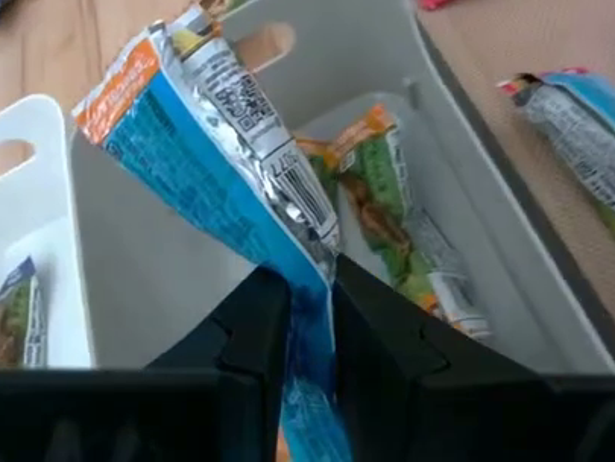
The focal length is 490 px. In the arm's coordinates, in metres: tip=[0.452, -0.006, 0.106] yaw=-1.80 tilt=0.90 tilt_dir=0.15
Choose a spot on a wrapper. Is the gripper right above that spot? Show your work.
Wrapper: at (296, 280)
Going straight down, the gripper lands at: (308, 279)
Gap right in the picture: about 0.005 m, ignoring height (the point only appears left of the landing spot because of the viewpoint)
Gap up in the picture: about -0.006 m
Picture right, in the arm's axes = (cos(yaw), sin(yaw)) = (cos(-1.80), sin(-1.80)) = (-0.227, -0.974)
Picture up, in the arm's axes = (-sin(yaw), cos(yaw)) = (0.974, -0.227)
Move = gap right * picture right + gap up * picture up = 0.005 * (-0.227, -0.974) + (-0.006) * (0.974, -0.227) = (-0.007, -0.004) m
New position = tip + move = (0.452, -0.006) + (-0.007, -0.004) = (0.445, -0.010) m
Distance to move = sqrt((-0.007)^2 + (-0.004)^2) = 0.008 m
Lined up (within 0.02 m)? 0.008 < 0.02, so yes
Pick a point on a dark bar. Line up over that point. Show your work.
Dark bar: at (9, 312)
Going straight down, the gripper lands at: (308, 279)
Gap right in the picture: about -0.202 m
Gap up in the picture: about 0.030 m, ignoring height (the point only appears below the landing spot because of the viewpoint)
Picture right, in the arm's axes = (cos(yaw), sin(yaw)) = (cos(-1.80), sin(-1.80)) = (-0.227, -0.974)
Picture up, in the arm's axes = (-sin(yaw), cos(yaw)) = (0.974, -0.227)
Move = gap right * picture right + gap up * picture up = -0.202 * (-0.227, -0.974) + 0.030 * (0.974, -0.227) = (0.075, 0.190) m
New position = tip + move = (0.452, -0.006) + (0.075, 0.190) = (0.527, 0.184) m
Distance to move = sqrt(0.075^2 + 0.190^2) = 0.204 m
Lined up to begin with (within 0.02 m)? 0.204 >= 0.02, so no
